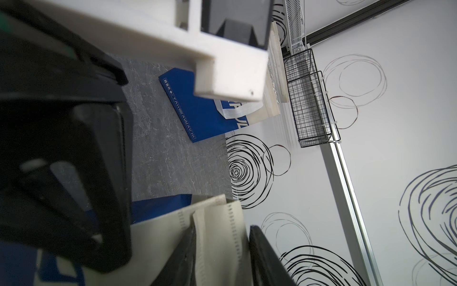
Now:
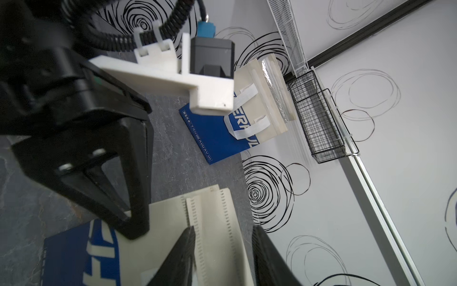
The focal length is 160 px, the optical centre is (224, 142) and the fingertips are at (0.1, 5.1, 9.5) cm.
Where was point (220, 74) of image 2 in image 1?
[250, 40]
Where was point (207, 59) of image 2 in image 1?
[231, 10]
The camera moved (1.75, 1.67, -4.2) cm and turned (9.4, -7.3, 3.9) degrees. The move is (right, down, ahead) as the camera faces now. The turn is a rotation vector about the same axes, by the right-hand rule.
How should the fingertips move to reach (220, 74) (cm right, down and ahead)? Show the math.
Same point in image 1: (250, 40)
Lens distortion: small
Without the rotation = (250, 40) rotated by (-9.4, 7.3, -3.9) degrees = (262, 70)
Disparity in x = 262 - 220 = 42 px
Pixels from centre = 262 - 224 = 38 px
Depth = (focal length × move right - pixels from centre × move ahead) / disparity = (160 × 1.75 - 38 × (-4.2)) / 42 = (280 - (-159.6)) / 42 = 439.6 / 42 = 10.5 cm
Right of the camera ≈ -0.2 cm
Down from the camera ≈ -4.2 cm
Offset = (right, down, depth) - fingertips = (-0.2, -4.2, 10.5) - (0.1, 5.1, 9.5) = (-0.3, -9.3, 1.0) cm
Between the fingers? no
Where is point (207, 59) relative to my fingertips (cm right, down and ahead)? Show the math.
Same point in image 1: (231, 10)
Lens distortion: small
Without the rotation = (231, 10) rotated by (-9.4, 7.3, -3.9) degrees = (242, 47)
Disparity in x = 242 - 207 = 35 px
Pixels from centre = 242 - 224 = 18 px
Depth = (focal length × move right - pixels from centre × move ahead) / disparity = (160 × 1.75 - 18 × (-4.2)) / 35 = (280 - (-75.6)) / 35 = 355.6 / 35 = 10.2 cm
Right of the camera ≈ -1.0 cm
Down from the camera ≈ -4.9 cm
Offset = (right, down, depth) - fingertips = (-1.0, -4.9, 10.2) - (0.1, 5.1, 9.5) = (-1.1, -10.0, 0.7) cm
Between the fingers? no
